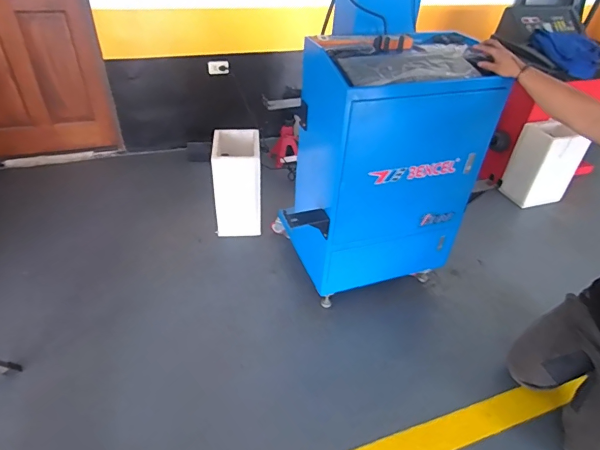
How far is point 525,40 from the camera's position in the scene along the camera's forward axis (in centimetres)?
236.3

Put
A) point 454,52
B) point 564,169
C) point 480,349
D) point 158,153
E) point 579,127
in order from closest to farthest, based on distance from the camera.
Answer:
point 579,127, point 454,52, point 480,349, point 564,169, point 158,153

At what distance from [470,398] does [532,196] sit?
145.6 centimetres

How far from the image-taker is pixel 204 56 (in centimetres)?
255.0

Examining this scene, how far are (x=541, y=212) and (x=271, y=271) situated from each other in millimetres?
1671

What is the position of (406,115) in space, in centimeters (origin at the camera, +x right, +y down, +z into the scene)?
(33.4, -34.4, 127.7)

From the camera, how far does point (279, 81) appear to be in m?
2.72

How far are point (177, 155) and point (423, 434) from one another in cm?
214.1

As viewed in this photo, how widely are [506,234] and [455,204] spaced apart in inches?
36.78

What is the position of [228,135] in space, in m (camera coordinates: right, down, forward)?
(-0.352, -0.442, 2.013)

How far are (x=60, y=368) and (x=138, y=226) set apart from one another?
35.45 inches

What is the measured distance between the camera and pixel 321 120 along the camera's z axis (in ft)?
4.56

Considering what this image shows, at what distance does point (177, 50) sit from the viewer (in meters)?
2.48

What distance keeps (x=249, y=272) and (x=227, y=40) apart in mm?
1501

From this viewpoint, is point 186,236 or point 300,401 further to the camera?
point 186,236

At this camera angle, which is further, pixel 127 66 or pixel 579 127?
pixel 127 66

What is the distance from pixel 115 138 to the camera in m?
2.68

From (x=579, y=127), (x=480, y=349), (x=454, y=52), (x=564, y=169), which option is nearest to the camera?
(x=579, y=127)

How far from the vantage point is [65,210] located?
2.32m

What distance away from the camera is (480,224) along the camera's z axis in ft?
7.82

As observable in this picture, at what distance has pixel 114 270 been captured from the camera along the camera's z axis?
75.96 inches

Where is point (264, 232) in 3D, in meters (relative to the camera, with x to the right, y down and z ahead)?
(-0.187, 0.042, 2.165)
